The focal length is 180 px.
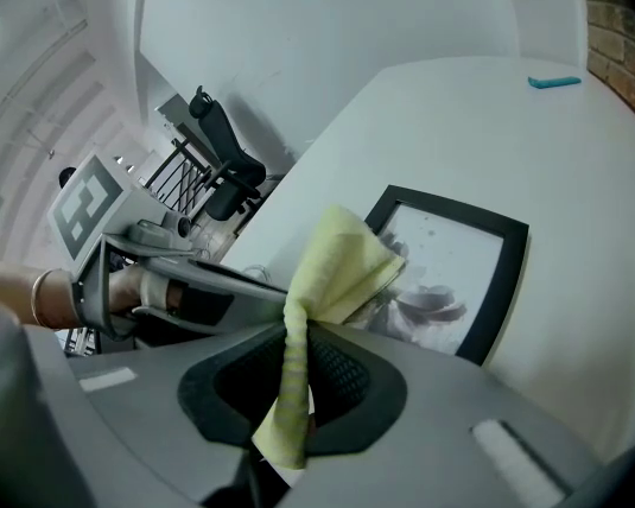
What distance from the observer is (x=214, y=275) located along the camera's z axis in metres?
0.094

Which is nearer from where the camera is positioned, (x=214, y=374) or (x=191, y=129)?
(x=214, y=374)

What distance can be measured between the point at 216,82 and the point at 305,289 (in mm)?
1695

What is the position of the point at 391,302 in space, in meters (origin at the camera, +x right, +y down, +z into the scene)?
(0.047, 0.031, 0.110)

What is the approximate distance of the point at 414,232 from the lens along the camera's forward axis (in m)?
0.124

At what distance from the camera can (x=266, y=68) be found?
26.17 inches

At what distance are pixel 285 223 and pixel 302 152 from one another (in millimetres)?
1267

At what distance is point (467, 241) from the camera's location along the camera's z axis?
0.102 m

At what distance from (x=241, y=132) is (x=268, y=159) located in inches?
14.70

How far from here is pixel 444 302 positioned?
9.5 centimetres

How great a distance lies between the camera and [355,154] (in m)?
0.212

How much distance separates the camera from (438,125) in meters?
0.168

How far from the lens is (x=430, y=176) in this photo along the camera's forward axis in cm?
14.5

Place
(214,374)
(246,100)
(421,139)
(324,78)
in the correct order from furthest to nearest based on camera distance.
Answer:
1. (246,100)
2. (324,78)
3. (421,139)
4. (214,374)

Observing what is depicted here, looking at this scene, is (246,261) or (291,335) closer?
(291,335)

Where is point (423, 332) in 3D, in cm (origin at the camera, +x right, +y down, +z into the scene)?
(6.1, 4.6, 9.3)

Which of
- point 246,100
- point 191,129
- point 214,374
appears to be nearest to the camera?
point 214,374

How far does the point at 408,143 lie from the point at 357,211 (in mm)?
114

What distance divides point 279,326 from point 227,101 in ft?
5.675

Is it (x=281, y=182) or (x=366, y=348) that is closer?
(x=366, y=348)

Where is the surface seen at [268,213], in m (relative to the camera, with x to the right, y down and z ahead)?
(-0.068, -0.057, 0.238)

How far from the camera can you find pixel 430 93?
0.206 metres

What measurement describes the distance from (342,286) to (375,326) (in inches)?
1.34
